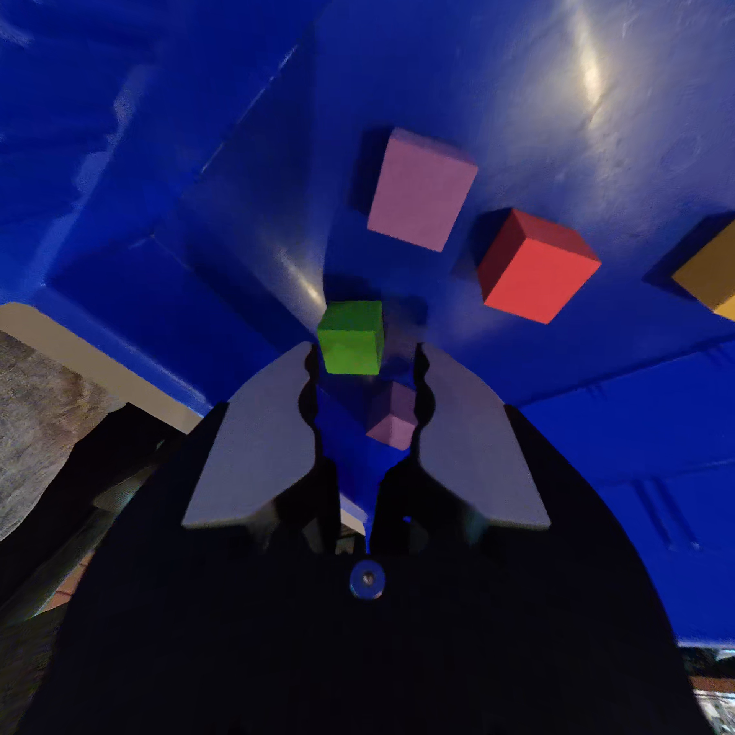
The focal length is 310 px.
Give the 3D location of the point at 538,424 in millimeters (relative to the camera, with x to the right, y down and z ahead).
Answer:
(92, 31, 166)

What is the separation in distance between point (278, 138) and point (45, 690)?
139mm

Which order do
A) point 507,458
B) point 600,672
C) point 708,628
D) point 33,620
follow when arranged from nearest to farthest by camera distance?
point 600,672, point 507,458, point 708,628, point 33,620

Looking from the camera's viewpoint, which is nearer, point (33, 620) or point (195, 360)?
point (195, 360)

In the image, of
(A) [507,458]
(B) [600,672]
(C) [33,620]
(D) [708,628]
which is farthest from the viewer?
(C) [33,620]

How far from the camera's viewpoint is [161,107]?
7.2cm

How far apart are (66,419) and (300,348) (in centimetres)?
38.6

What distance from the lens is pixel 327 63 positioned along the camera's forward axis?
0.092 meters

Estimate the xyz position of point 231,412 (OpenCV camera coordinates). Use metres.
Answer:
(-0.039, 0.013, 0.089)

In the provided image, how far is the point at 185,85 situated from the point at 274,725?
0.387ft

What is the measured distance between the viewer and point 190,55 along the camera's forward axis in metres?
0.065

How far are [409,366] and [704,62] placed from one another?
0.137 metres

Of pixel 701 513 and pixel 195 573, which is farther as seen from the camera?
pixel 701 513

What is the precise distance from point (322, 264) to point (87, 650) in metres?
0.127

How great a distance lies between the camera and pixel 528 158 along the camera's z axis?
0.102m

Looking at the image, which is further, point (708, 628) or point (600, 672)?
point (708, 628)

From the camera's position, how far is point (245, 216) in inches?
4.94

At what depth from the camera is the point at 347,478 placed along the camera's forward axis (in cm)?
18.5

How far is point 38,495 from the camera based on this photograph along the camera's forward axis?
33.1cm

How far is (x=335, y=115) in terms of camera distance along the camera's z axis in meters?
0.100

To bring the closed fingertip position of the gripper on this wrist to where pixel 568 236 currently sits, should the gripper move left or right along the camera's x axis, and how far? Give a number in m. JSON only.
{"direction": "right", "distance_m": 0.068}

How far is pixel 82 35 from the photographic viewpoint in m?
0.047

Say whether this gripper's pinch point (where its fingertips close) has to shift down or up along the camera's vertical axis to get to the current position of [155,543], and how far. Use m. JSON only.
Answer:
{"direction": "down", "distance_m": 0.041}

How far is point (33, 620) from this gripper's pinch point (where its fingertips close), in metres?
0.400

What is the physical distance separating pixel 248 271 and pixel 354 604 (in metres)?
0.136

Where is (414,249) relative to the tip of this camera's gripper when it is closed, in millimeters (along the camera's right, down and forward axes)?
(20, -40, -18)

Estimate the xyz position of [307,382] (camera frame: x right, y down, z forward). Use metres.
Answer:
(-0.020, 0.005, 0.101)
